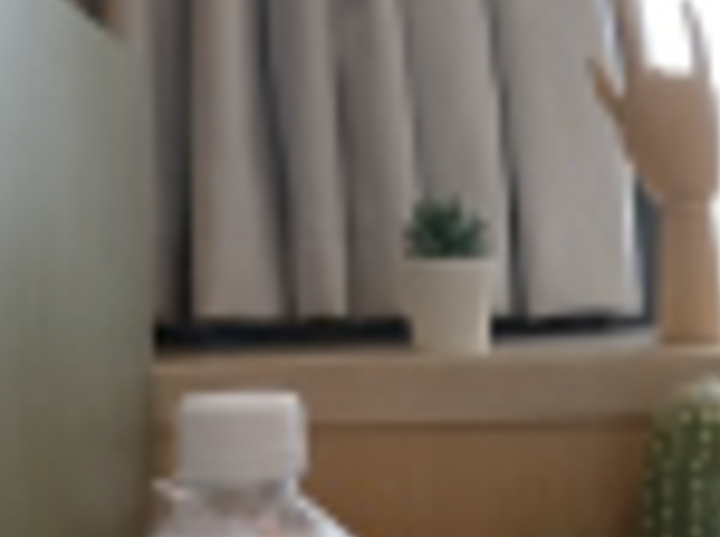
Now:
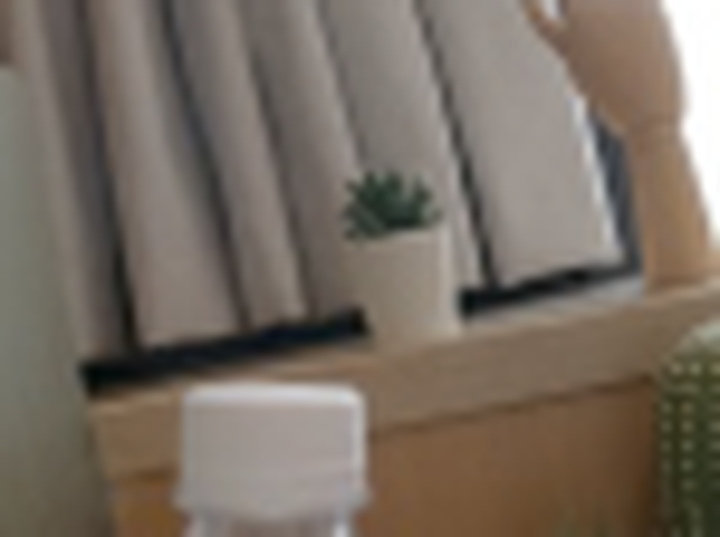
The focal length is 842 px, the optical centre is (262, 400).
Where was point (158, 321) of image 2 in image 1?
[214, 296]
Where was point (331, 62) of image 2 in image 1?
[407, 87]
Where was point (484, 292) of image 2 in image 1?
[512, 320]
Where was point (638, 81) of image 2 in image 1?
[681, 157]
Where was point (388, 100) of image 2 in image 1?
[454, 131]
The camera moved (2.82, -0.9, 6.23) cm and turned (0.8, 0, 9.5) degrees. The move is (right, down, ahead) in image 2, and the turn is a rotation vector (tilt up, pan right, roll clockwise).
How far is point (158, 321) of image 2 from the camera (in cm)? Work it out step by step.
Same point in image 1: (214, 296)
Lens distortion: small
With the camera's turn undone = (214, 296) rotated by (-0.8, 0, -9.5) degrees = (199, 317)
Disparity in x = 199 - 158 = 41 px
Pixels from centre = 199 - 262 = -63 px
Depth = (focal length × move right - pixels from centre × move ahead) / disparity = (842 × 2.82 - (-63) × 6.23) / 41 = (2374.44 - (-392.49)) / 41 = 2766.93 / 41 = 67.5 cm
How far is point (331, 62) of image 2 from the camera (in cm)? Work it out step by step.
Same point in image 1: (407, 87)
Lens distortion: too large to triangulate
Depth by eye ≈ 68.9 cm
